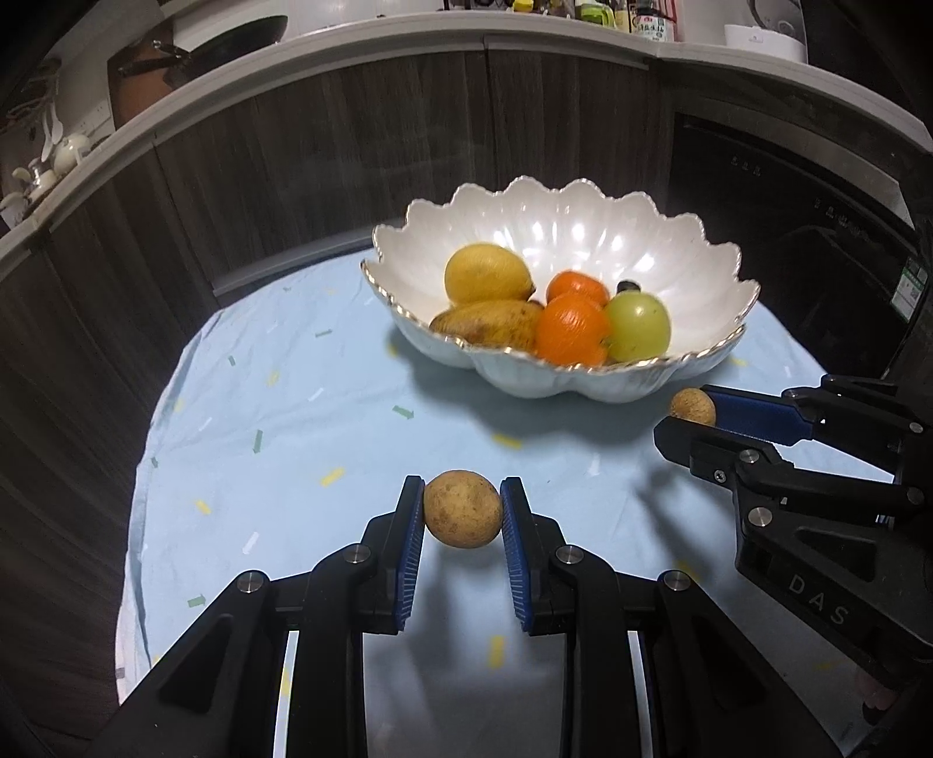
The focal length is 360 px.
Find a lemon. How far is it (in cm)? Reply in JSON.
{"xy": [481, 272], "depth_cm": 22.3}
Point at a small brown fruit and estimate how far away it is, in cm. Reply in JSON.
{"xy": [461, 504], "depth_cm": 10.4}
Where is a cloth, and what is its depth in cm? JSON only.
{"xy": [296, 414], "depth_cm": 22.0}
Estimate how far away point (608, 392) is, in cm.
16.3
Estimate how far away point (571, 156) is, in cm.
56.4
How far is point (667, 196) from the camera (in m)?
0.62
